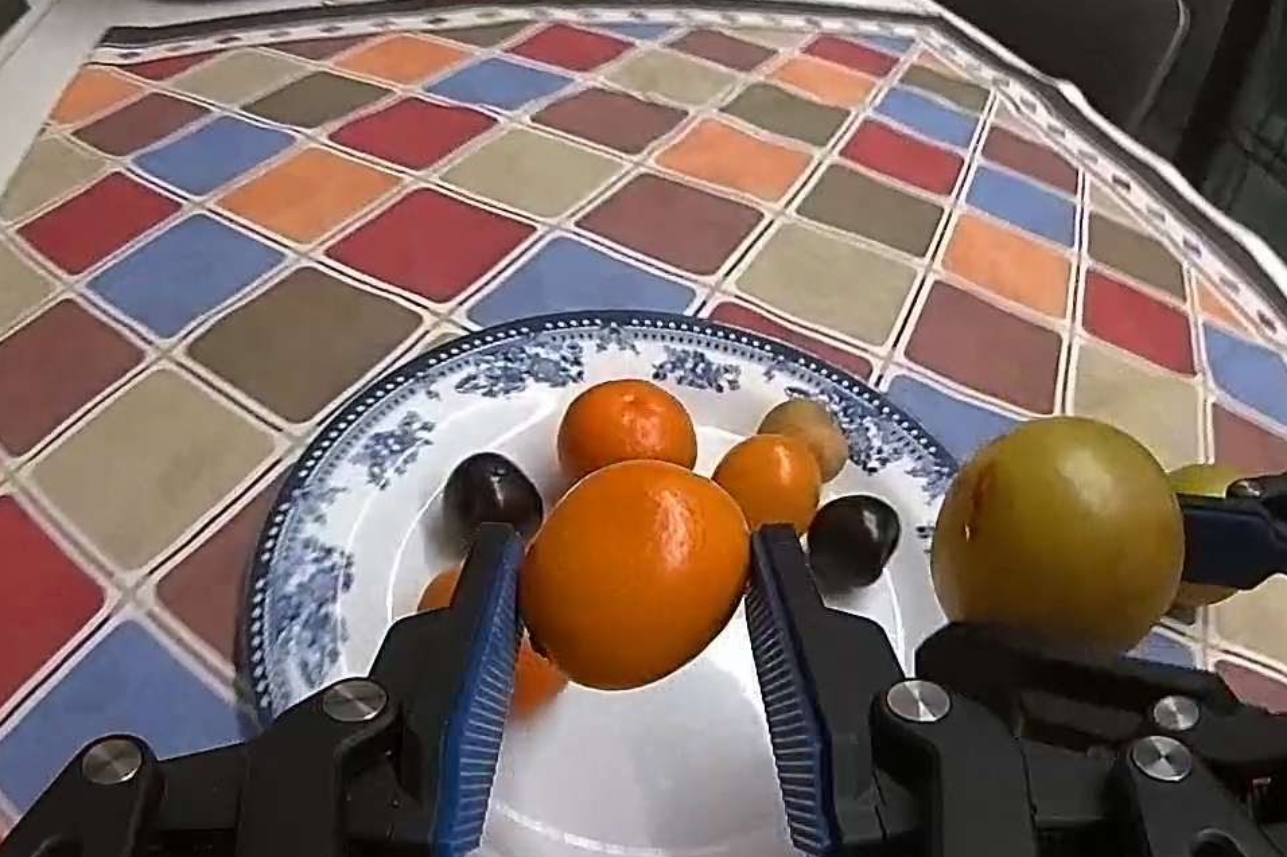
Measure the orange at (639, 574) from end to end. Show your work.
Actual size ≈ 2.7 cm
Opposite edges: (566, 495), (705, 646)
Size in pixels = √((705 - 566)² + (646 - 495)²) = 205 px
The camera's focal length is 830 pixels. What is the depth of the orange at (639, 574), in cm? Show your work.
Distance = focal length × actual size / size in pixels = 830 × 2.7 / 205 = 10.9 cm
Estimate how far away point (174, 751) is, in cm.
16.8
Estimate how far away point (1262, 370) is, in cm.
34.9
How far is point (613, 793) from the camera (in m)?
0.177
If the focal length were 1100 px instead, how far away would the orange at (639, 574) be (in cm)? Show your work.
Distance = focal length × actual size / size in pixels = 1100 × 2.7 / 205 = 14.5 cm
